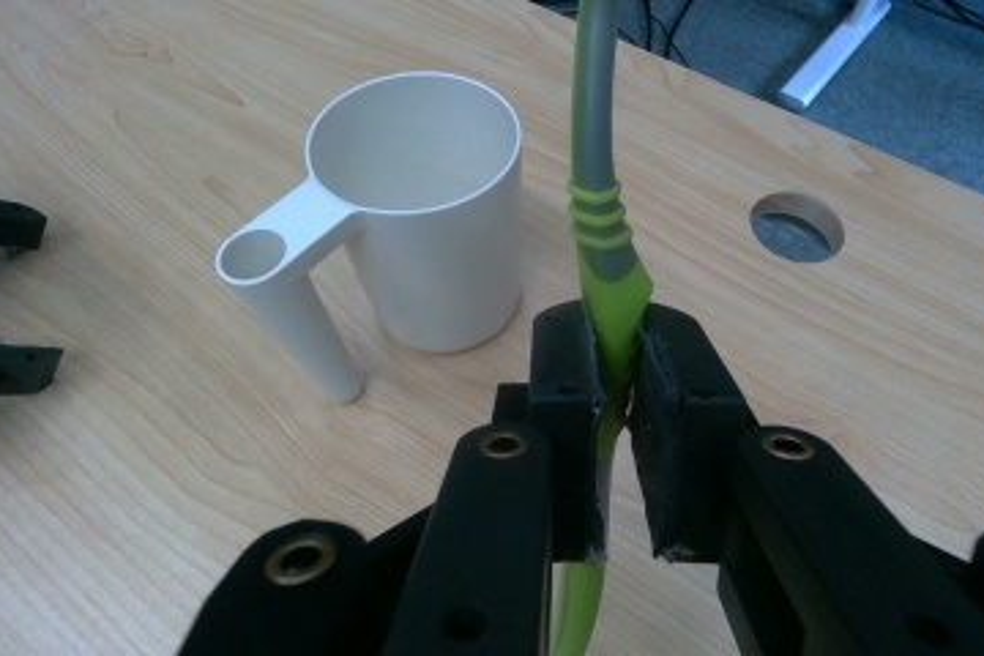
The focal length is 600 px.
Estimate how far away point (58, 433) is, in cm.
25.2
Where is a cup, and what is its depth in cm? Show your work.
Location: (430, 258)
Endpoints: (282, 340), (517, 120)
Apparent span = sqrt((517 - 282)^2 + (340 - 120)^2) = 322 px
Real span: about 11.3 cm
Depth = focal length * real span / apparent span = 600 * 11.3 / 322 = 21.1 cm
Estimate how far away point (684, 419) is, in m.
0.076
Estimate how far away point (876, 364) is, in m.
0.274
